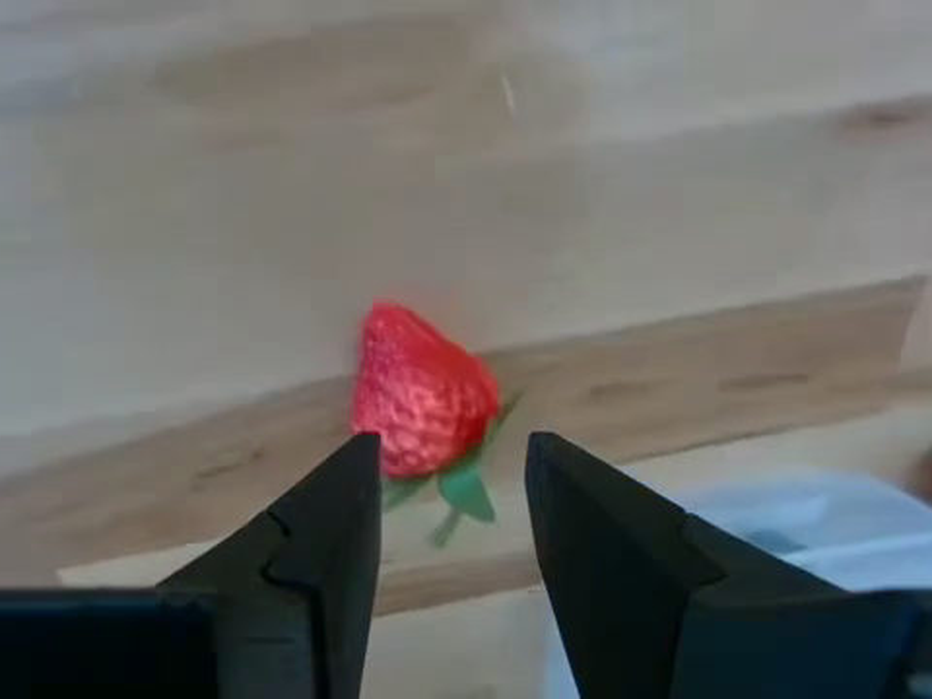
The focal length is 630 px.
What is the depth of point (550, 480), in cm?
9.2
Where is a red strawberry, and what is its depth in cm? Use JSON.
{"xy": [428, 389], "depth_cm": 12.6}
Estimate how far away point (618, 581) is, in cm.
7.2
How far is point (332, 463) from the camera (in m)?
0.091
